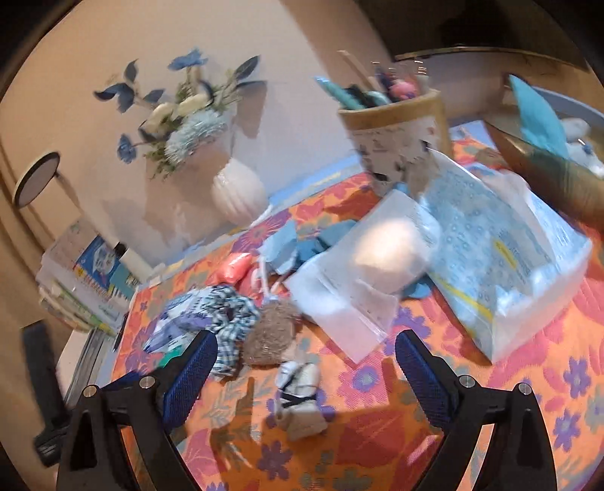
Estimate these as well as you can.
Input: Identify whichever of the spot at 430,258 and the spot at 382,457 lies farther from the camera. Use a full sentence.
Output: Comparing the spot at 430,258 with the spot at 382,457, the object at greater depth is the spot at 430,258.
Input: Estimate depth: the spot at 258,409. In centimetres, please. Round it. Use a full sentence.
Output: The camera sees the spot at 258,409 at a depth of 16 centimetres.
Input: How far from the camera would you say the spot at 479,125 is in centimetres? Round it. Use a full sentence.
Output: Looking through the camera, the spot at 479,125 is about 30 centimetres away.
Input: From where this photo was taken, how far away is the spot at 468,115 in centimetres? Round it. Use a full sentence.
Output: From the lens, the spot at 468,115 is about 35 centimetres away.
